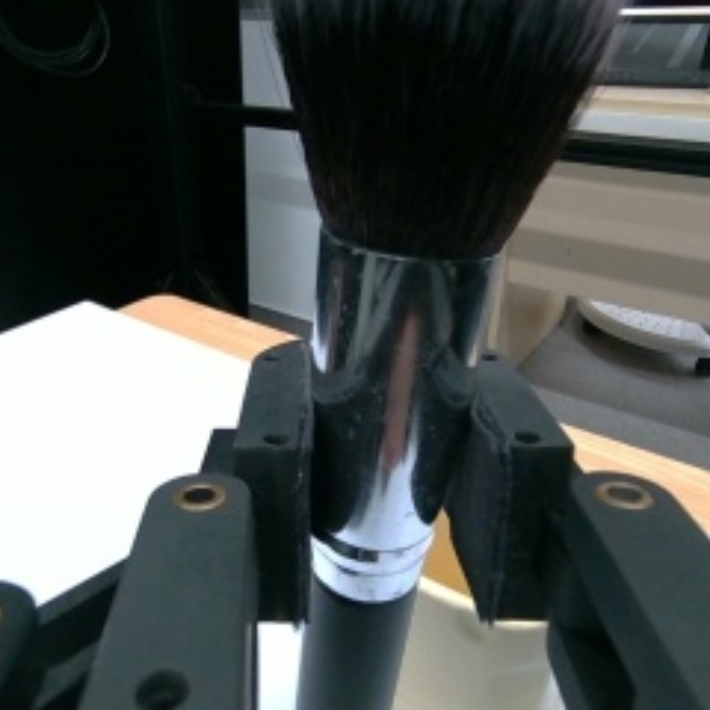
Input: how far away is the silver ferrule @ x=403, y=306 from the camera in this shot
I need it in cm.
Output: Estimated at 7.4 cm.
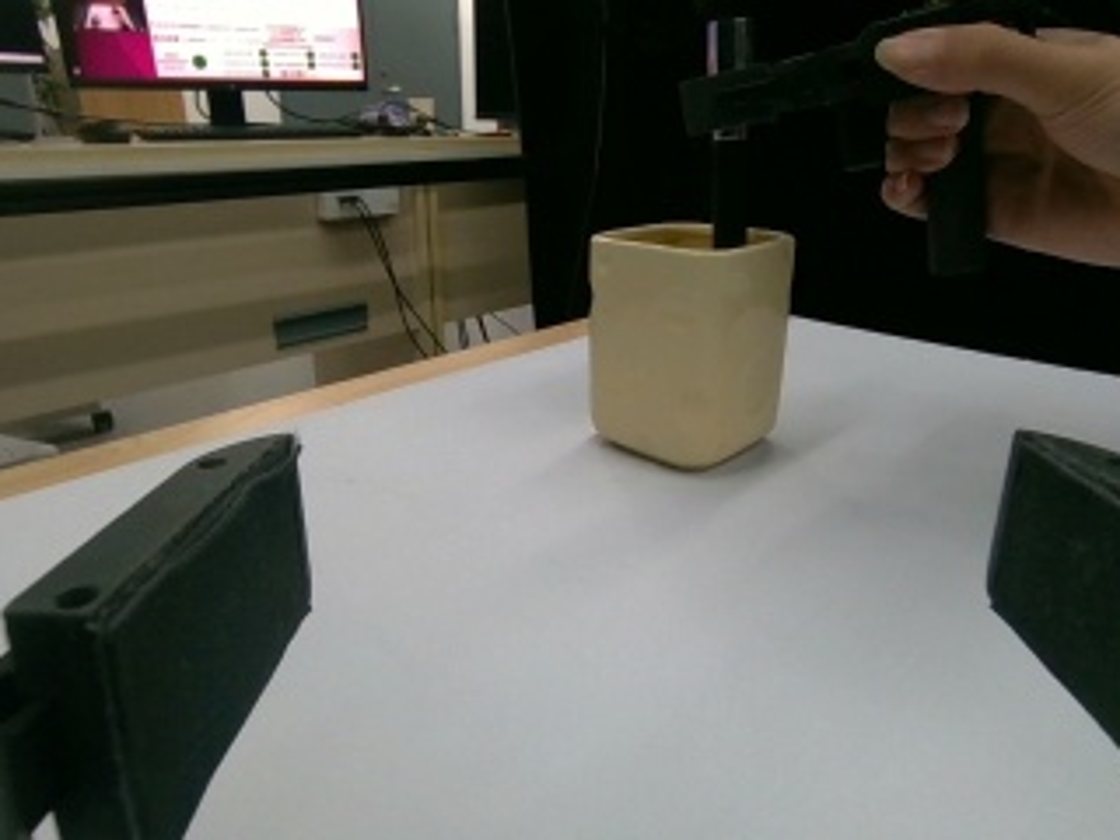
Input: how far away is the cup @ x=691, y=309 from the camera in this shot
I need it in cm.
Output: Estimated at 34.4 cm.
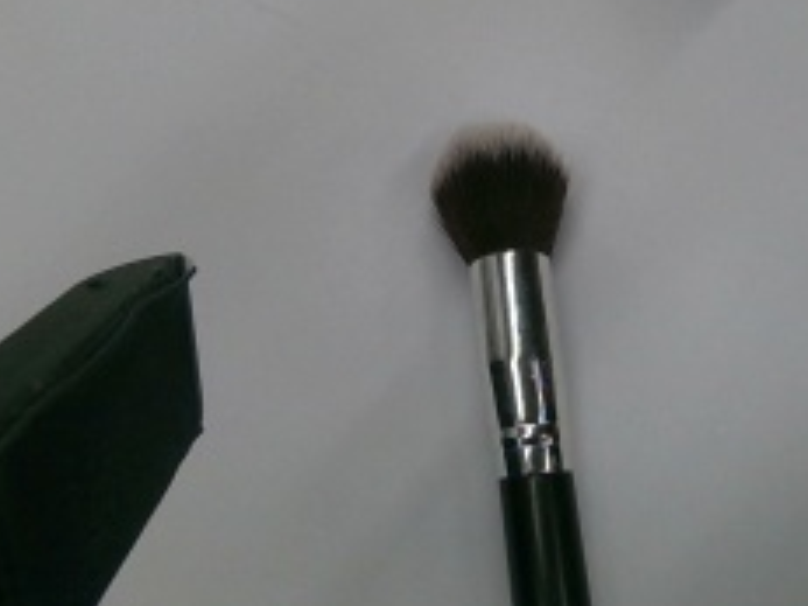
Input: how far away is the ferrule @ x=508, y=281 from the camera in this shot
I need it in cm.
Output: Estimated at 17.7 cm.
